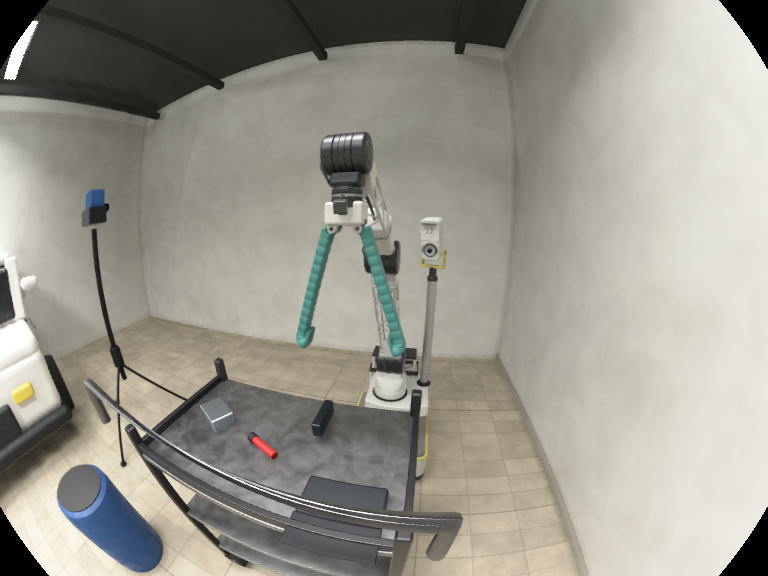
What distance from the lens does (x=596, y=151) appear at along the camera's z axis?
3.393 ft

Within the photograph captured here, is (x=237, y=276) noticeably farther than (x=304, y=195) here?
Yes

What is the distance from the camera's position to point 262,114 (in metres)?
2.67

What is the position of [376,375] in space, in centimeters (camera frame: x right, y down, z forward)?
(-4.3, 49.9, 146.3)

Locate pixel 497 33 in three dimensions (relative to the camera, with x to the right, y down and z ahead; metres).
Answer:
(1.273, -2.854, 1.807)

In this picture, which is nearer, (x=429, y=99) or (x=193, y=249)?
(x=429, y=99)

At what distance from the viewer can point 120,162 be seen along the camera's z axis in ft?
8.52

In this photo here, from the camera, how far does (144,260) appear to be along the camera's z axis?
350.8 centimetres

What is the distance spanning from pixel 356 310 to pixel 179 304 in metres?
3.15

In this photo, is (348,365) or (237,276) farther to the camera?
(237,276)

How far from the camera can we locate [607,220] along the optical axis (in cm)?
103.4

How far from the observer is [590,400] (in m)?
1.07

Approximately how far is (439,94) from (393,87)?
524 millimetres

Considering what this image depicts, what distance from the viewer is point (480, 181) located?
2.56 meters

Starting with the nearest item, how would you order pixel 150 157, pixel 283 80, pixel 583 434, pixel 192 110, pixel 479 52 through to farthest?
pixel 583 434 < pixel 479 52 < pixel 283 80 < pixel 192 110 < pixel 150 157

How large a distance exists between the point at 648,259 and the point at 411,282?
2.34 meters

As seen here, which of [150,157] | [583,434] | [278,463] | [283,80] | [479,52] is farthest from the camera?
[150,157]

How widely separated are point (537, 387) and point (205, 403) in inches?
85.09

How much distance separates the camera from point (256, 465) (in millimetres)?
558

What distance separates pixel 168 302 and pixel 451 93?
17.341 ft

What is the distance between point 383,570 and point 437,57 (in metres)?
4.01

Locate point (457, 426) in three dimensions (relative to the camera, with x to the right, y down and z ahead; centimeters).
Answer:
(59.7, 112.5, 190.6)

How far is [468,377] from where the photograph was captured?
2.63 metres
